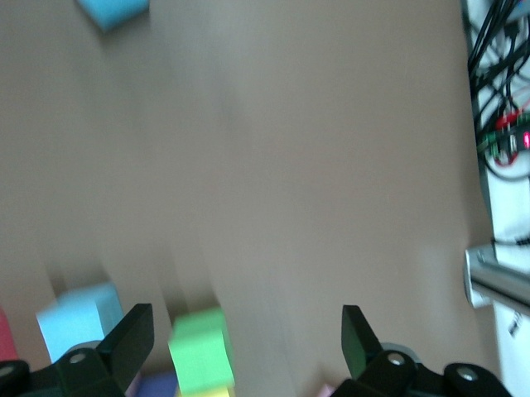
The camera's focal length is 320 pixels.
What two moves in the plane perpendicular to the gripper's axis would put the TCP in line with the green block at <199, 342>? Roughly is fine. Left 62 mm, then down 103 mm
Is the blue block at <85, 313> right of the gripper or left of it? Left
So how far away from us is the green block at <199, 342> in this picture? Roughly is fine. 341 mm
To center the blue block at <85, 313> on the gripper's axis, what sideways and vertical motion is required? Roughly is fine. Left 178 mm, then down 68 mm
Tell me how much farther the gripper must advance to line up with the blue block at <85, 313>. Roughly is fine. 159 mm
